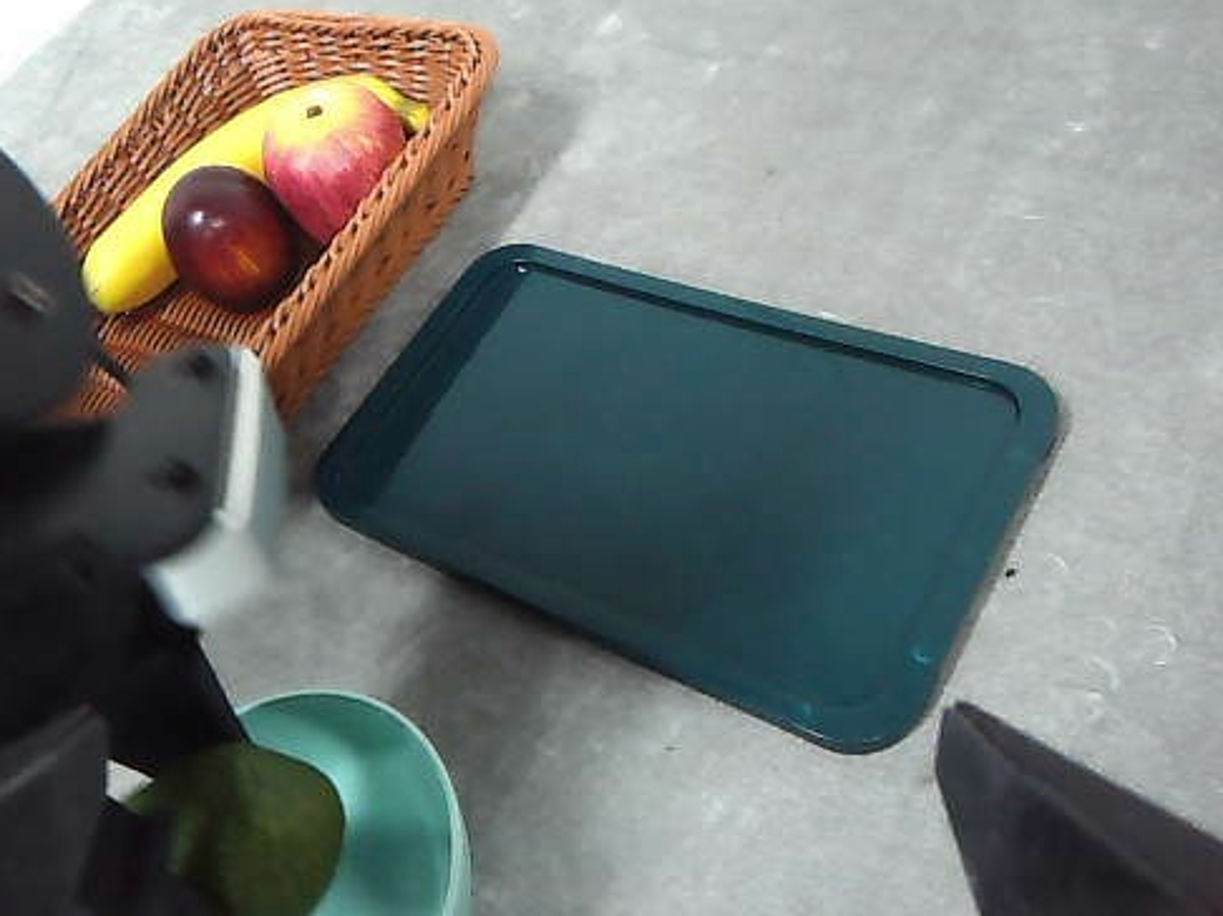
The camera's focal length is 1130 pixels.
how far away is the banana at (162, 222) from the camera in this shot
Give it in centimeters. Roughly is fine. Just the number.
53
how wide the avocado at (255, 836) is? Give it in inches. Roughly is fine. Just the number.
2
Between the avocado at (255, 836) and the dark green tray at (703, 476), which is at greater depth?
dark green tray
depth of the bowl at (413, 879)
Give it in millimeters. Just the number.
363
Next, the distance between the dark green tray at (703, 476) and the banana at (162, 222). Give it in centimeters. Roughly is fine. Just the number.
28
